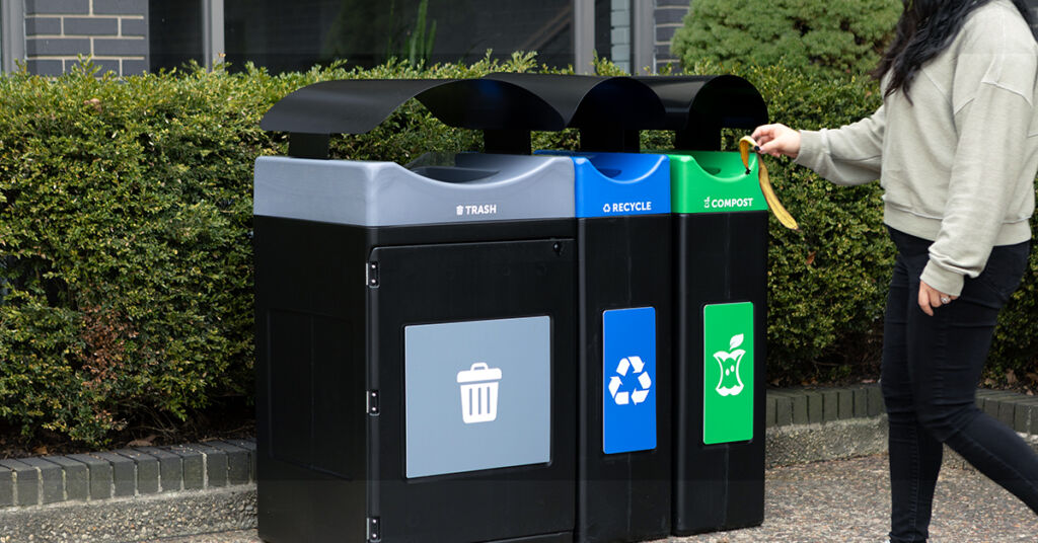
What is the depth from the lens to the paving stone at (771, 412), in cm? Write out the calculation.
Opposite edges: (771, 393), (771, 426)
Real size across the view ≈ 13.5 cm
Size in the image = 426 − 393 = 33 px
Focal length ≈ 1310 px
Distance from the camera = focal length × real size ÷ size in the image = 1310 × 13.5 ÷ 33 = 535.9 cm
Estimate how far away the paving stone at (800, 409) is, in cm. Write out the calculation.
Opposite edges: (799, 391), (800, 424)
Real size across the view ≈ 13.3 cm
Size in the image = √((800 − 799)² + (424 − 391)²) = 33 px
Distance from the camera = focal length × real size ÷ size in the image = 1310 × 13.3 ÷ 33 = 528.0 cm
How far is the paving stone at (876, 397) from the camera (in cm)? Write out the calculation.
Opposite edges: (872, 384), (876, 416)
Real size across the view ≈ 13.6 cm
Size in the image = √((876 − 872)² + (416 − 384)²) = 32 px
Distance from the camera = focal length × real size ÷ size in the image = 1310 × 13.6 ÷ 32 = 556.8 cm
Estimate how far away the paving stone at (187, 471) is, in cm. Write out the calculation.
Opposite edges: (184, 447), (184, 490)
Real size across the view ≈ 14.4 cm
Size in the image = 490 − 447 = 43 px
Distance from the camera = focal length × real size ÷ size in the image = 1310 × 14.4 ÷ 43 = 438.7 cm
